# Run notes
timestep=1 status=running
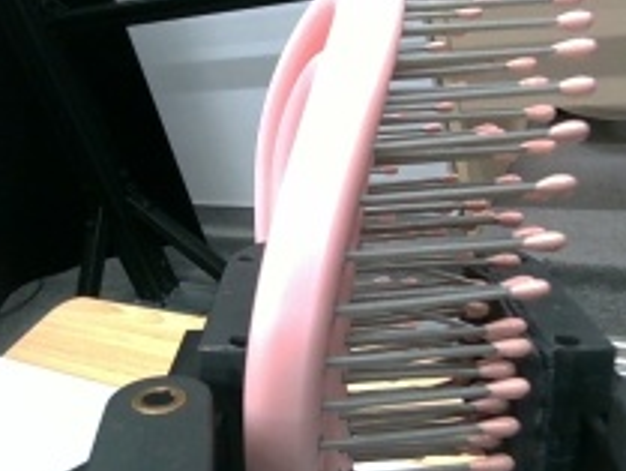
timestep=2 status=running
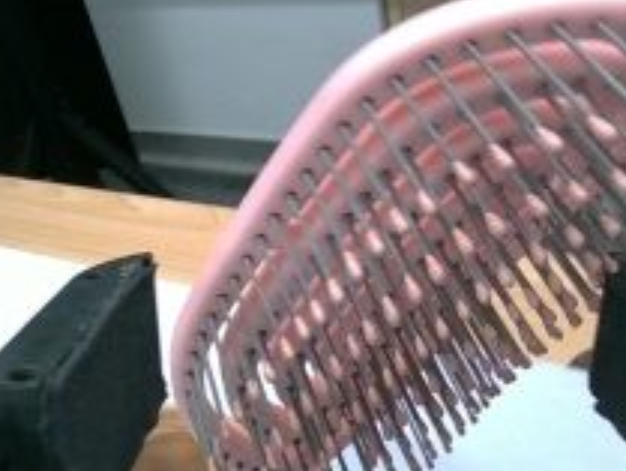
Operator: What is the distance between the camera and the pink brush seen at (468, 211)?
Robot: Approximately 0.078 meters.
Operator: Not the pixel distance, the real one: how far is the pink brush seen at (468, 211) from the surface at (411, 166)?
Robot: Just about 0.009 meters.
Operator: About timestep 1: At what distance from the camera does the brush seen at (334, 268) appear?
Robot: Estimated at 0.071 meters.
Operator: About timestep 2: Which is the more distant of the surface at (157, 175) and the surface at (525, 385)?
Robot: I think the surface at (157, 175).
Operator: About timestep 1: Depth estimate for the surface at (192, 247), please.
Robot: Depth: 1.610 meters.
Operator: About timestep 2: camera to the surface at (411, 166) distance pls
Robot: It's about 0.076 meters away.
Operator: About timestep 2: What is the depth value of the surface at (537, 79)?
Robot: 0.072 meters, roughly.
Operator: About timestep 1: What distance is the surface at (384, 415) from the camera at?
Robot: That's 0.084 meters.
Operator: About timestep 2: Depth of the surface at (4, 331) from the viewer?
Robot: 0.363 meters, roughly.
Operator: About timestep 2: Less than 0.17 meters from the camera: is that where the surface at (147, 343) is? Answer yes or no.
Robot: Yes
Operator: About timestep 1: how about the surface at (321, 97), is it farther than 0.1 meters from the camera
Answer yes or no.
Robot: No
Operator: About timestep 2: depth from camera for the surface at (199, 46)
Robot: Close to 1.532 meters.
